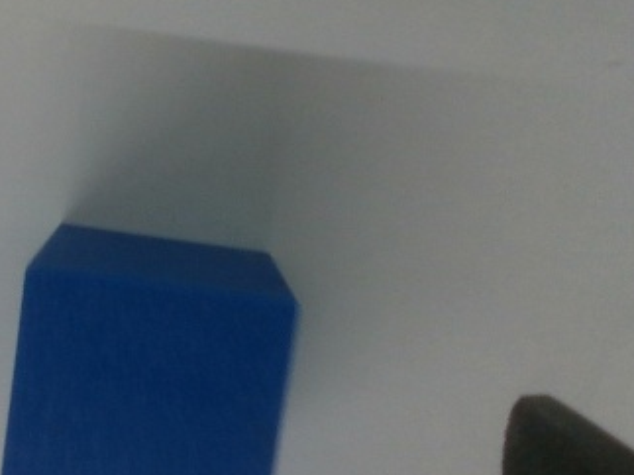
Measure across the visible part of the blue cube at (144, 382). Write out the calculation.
Real size ~ 5.2 cm
Endpoints: (15, 367), (286, 400)
Size in the image = sqrt((286 - 15)**2 + (400 - 367)**2) = 273 px
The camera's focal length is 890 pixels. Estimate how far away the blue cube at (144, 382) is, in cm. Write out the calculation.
Distance from the camera = focal length * real size / size in the image = 890 * 5.2 / 273 = 17.0 cm
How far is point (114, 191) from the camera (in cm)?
20.6
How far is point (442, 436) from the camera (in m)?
0.22
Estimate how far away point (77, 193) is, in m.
0.20
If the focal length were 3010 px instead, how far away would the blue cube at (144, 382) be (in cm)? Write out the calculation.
Distance from the camera = focal length * real size / size in the image = 3010 * 5.2 / 273 = 57.3 cm
